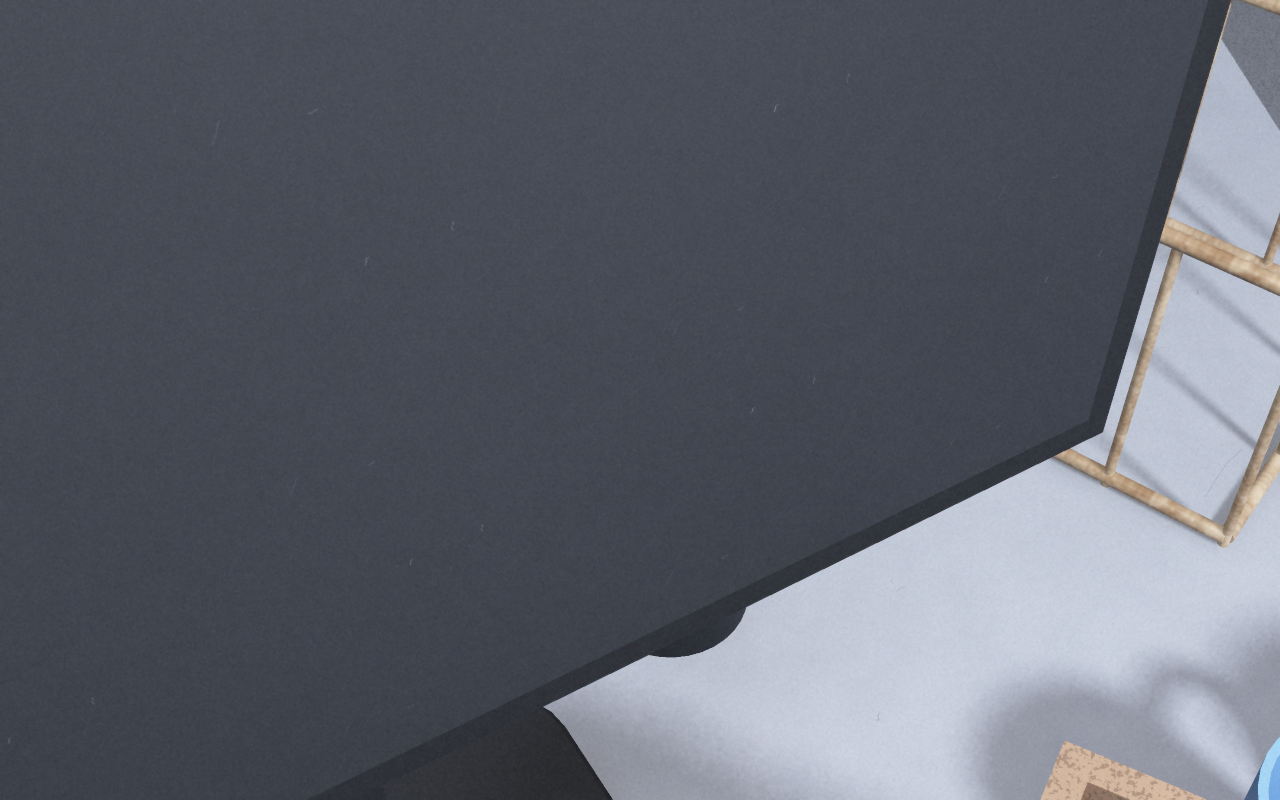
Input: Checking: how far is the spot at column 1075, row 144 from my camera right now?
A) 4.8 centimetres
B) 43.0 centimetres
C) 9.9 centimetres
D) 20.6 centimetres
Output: B
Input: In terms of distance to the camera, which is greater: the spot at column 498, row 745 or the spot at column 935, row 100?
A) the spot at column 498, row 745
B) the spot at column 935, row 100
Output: A
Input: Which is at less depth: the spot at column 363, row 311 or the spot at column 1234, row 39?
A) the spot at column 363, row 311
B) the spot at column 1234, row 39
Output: A
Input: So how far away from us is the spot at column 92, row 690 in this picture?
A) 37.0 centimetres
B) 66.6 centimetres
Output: A
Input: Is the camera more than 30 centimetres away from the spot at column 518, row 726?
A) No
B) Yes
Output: B
